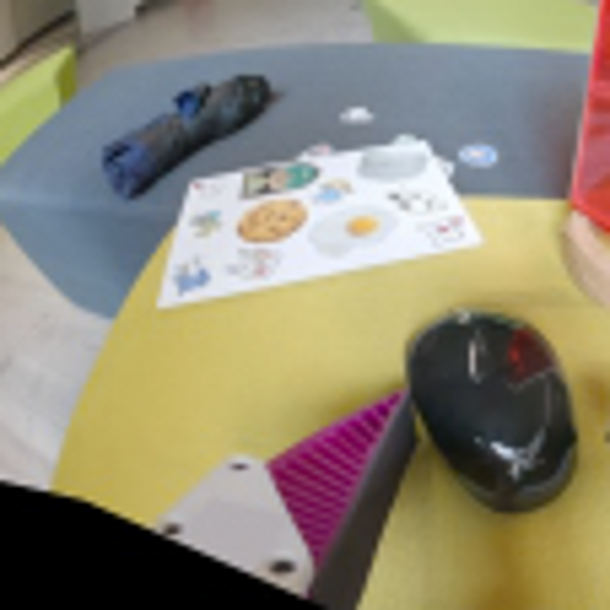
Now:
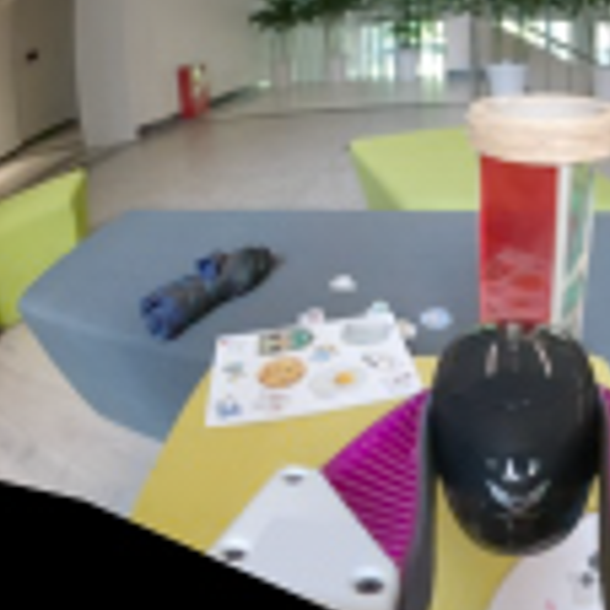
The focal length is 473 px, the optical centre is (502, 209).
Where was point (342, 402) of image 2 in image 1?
[359, 260]
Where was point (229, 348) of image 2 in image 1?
[203, 193]
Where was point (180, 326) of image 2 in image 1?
[152, 177]
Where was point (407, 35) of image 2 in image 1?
out of view
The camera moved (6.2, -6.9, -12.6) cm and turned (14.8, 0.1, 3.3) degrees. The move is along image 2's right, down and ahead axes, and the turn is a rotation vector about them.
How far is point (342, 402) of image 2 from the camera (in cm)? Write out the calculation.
Match in image 1: (359, 260)
Lens distortion: too large to triangulate
Depth by eye: about 38.4 cm
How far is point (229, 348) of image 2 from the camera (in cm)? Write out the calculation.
Match in image 1: (203, 193)
Lens distortion: too large to triangulate
Depth by eye: about 43.9 cm
